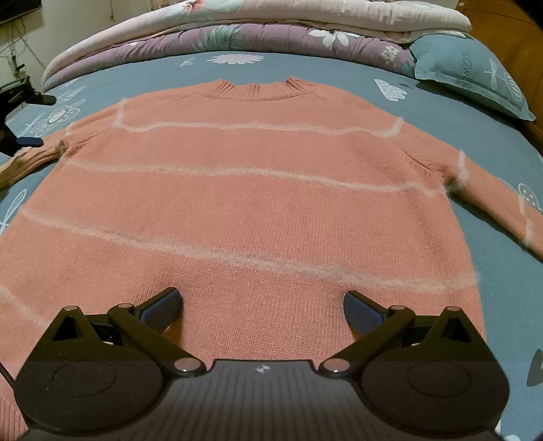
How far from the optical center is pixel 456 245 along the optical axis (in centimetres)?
15.2

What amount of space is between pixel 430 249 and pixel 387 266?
4.2 cm

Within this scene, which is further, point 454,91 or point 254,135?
point 454,91

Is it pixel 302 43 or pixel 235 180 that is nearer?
pixel 235 180

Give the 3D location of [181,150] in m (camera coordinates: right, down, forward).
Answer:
(-0.084, -0.085, 0.241)

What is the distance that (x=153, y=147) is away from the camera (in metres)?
0.25

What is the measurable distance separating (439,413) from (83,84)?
3.208ft

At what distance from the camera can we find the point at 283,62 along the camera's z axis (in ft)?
1.68

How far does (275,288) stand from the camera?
5.70 inches

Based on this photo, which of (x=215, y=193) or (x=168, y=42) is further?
(x=168, y=42)

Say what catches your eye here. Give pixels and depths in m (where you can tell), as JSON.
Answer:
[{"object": "blue pillow", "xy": [475, 78]}, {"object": "blue flowered bedsheet", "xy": [424, 112], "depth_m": 0.354}, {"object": "salmon-pink knit sweater", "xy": [257, 189], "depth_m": 0.199}]

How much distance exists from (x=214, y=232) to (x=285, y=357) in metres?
0.10

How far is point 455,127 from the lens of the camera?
0.33 m

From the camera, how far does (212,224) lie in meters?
0.18

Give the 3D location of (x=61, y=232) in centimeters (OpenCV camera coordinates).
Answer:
(-17.8, 0.0, 17.2)

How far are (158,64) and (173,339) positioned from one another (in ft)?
2.53

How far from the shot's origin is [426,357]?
0.05m

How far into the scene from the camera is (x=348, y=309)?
12.7 centimetres
